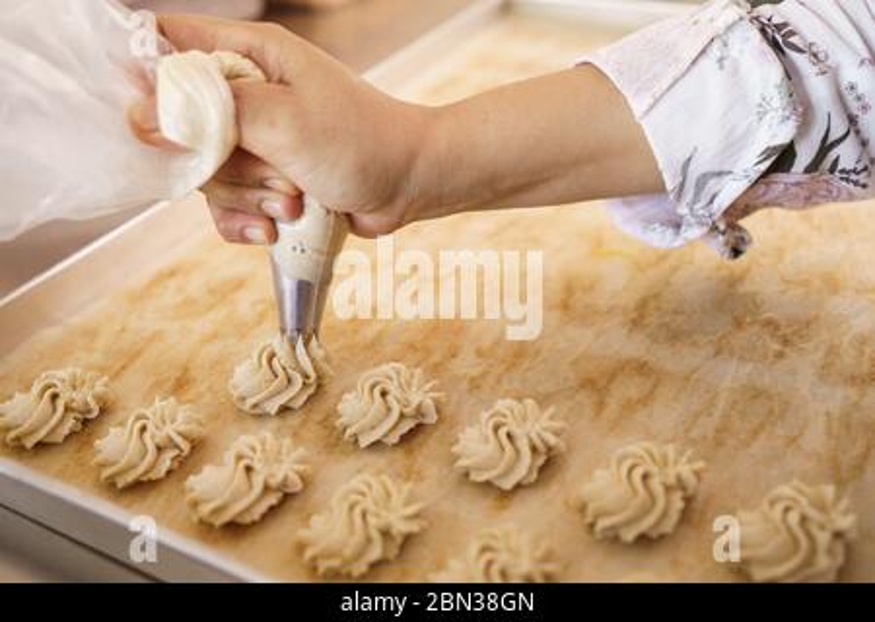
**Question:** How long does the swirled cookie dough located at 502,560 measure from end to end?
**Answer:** Approximately 0.042 meters

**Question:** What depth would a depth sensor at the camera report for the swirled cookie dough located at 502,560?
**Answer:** Approximately 0.515 meters

